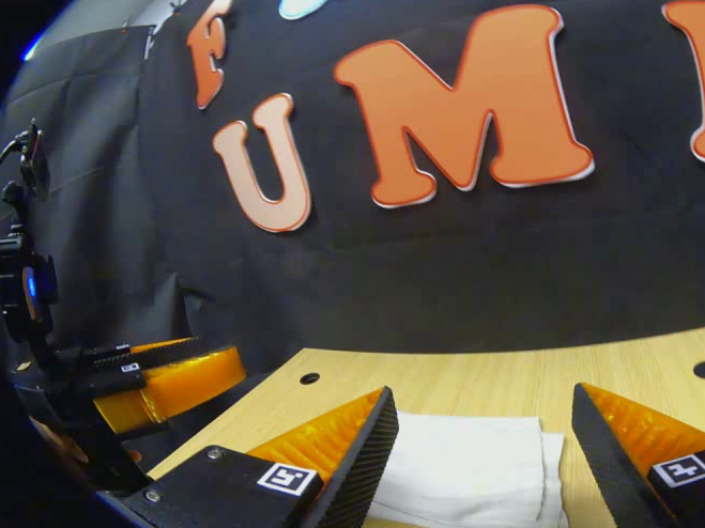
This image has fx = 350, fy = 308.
(1) What's the depth to the table at (538, 375)?
Solution: 50.4 cm.
(2) So how far away from us is point (679, 334) in this picture?
Solution: 39.4 cm.
(3) Farther one, point (447, 104) or point (617, 81)?
Solution: Point (447, 104).
(4) i need the depth for point (495, 308)
Solution: 57.7 cm.
(5) How far does point (202, 307) sit from point (447, 104)?
Solution: 96.5 cm.
(6) What's the z-distance of point (680, 103) from the camera?
Solution: 24.6 cm.
(7) Need depth of point (202, 307) from the camera.
Solution: 103.6 cm.
(8) how far apart point (679, 334) and the table at (538, 375)
Solution: 29.0 cm.
